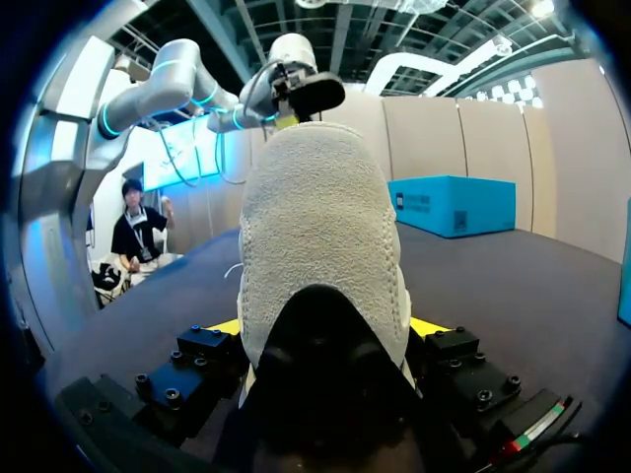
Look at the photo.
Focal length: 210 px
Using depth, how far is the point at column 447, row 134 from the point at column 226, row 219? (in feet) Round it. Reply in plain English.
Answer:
As the crow flies, the point at column 447, row 134 to the point at column 226, row 219 is 8 ft.
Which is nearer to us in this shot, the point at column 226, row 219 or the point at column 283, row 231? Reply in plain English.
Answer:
In the depth comparison of the point at column 226, row 219 and the point at column 283, row 231, the closer one is the point at column 283, row 231.
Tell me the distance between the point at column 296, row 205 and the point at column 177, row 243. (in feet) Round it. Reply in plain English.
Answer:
The actual distance between the point at column 296, row 205 and the point at column 177, row 243 is close to 8 ft.
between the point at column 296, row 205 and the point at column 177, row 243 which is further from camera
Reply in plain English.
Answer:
In this photo, of the point at column 296, row 205 and the point at column 177, row 243, the more distant one is the point at column 177, row 243.
